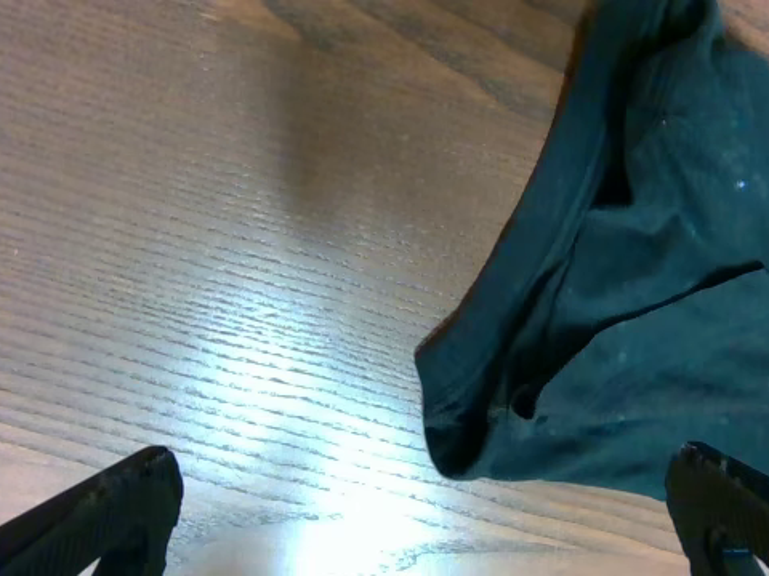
To be level with the fabric at (686, 311), the gripper must still advance 12.8 cm.
To center on the fabric at (686, 311), the arm must translate right.
